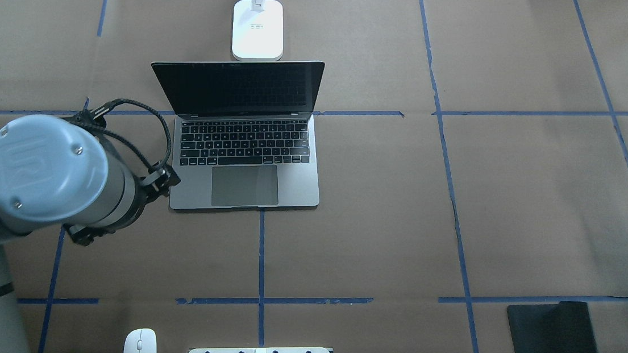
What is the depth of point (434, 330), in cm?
73.8
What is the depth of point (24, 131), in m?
0.284
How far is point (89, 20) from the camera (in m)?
0.982
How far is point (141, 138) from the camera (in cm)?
87.3
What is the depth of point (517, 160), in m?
0.860
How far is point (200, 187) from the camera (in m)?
0.826
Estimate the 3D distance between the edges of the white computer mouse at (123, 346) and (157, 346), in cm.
5.9
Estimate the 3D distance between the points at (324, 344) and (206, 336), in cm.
21.8
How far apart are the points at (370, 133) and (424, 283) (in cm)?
33.0
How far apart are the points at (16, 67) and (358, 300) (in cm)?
92.6
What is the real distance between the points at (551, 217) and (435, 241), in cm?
25.4
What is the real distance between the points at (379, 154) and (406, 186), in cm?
8.7
